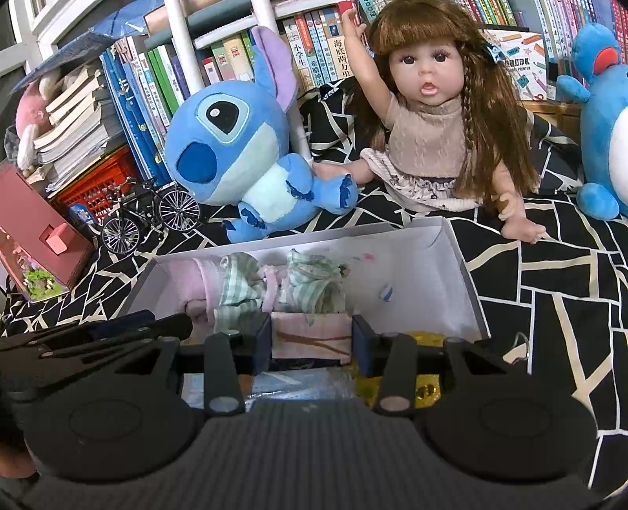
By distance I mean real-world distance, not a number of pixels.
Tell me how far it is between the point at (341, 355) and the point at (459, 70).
23.5 cm.

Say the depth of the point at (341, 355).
12.4 cm.

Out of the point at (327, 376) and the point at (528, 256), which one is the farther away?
The point at (528, 256).

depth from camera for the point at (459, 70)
18.8 cm.

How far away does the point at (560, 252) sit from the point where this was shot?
19.5 cm.

